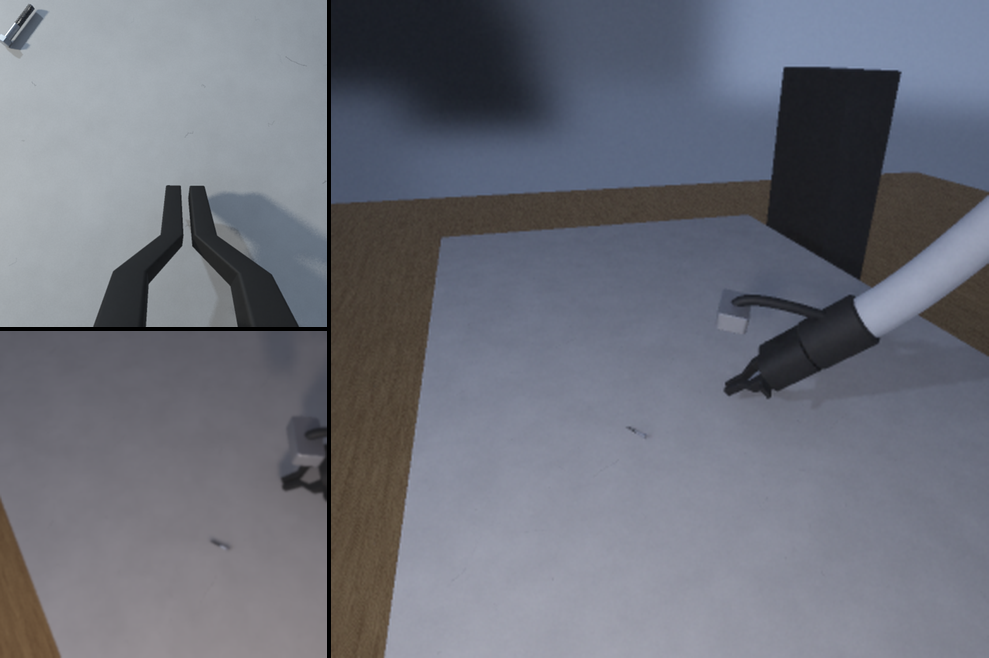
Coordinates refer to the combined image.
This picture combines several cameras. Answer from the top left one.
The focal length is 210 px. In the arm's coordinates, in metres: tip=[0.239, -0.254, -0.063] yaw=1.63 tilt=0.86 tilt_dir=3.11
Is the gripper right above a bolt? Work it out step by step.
Bolt: at (16, 26)
Where the gripper would land if lowered vertically: (179, 192)
Gap right in the picture ≈ -0.105 m
Gap up in the picture ≈ 0.101 m
Picture right, in the arm's axes = (cos(yaw), sin(yaw)) = (cos(1.63), sin(1.63)) = (-0.059, 0.998)
Picture up, in the arm's axes = (-sin(yaw), cos(yaw)) = (-0.998, -0.059)
Move = gap right · picture right + gap up · picture up = -0.105 · (-0.059, 0.998) + 0.101 · (-0.998, -0.059) = (-0.095, -0.111) m
Target = tip + move = (0.239, -0.254) + (-0.095, -0.111) = (0.144, -0.365) m
Length of the move = √((-0.095)² + (-0.111)²) = 0.146 m
Lined up (within 0.02 m)? 0.146 ≥ 0.02, so no
